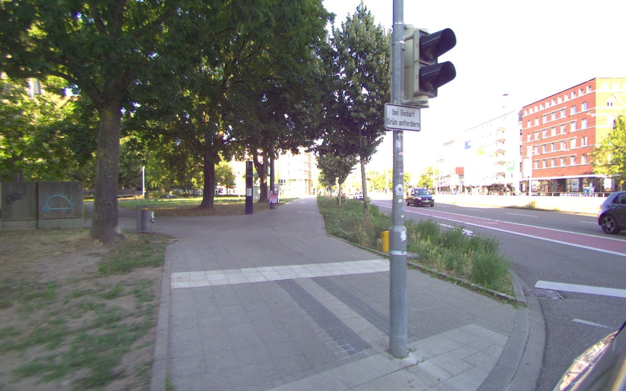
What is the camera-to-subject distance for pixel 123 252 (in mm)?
7011

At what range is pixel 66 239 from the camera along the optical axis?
7.85 metres

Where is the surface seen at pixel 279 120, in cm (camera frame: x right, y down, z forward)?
(-158, -335, 1571)

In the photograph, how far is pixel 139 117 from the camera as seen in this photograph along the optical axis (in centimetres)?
814

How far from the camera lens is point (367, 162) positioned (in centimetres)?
1195

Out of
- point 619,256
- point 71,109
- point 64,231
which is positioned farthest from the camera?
point 71,109

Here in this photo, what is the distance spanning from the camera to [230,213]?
1798cm

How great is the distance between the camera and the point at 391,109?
301cm

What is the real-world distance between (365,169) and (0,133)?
1656 cm

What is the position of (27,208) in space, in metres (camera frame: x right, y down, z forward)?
(-8.52, 0.37, 10.11)

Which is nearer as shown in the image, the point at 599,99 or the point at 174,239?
the point at 174,239

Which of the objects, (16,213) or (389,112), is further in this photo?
(16,213)

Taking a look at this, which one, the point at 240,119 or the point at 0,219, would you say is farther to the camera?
the point at 240,119

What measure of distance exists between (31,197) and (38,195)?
0.59 feet

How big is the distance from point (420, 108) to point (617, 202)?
12.2 m

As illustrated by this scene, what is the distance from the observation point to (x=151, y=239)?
28.9ft

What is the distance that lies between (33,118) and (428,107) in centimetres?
2220

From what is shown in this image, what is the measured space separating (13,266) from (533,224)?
16460mm

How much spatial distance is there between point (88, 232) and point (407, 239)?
7752mm

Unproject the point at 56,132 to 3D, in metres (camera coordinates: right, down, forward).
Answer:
(-9.33, -2.19, 12.29)

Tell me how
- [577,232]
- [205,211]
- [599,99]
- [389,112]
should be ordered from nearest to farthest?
[389,112] < [577,232] < [205,211] < [599,99]

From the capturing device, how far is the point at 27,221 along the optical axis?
33.2 ft

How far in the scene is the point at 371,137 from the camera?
1163 cm
